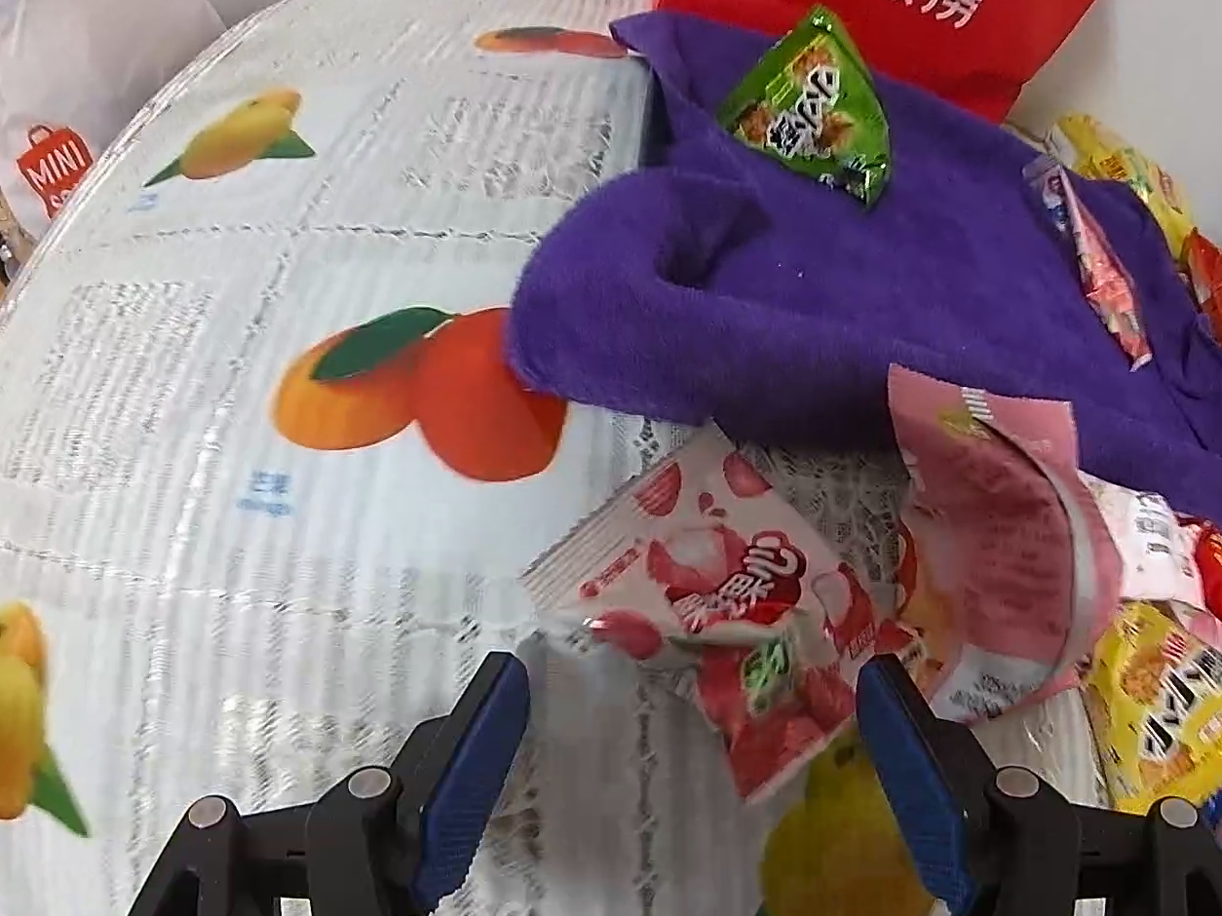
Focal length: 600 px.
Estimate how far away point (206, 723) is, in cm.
9.6
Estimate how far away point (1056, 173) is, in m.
0.228
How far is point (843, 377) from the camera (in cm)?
14.3
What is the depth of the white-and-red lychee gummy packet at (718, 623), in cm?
13.0
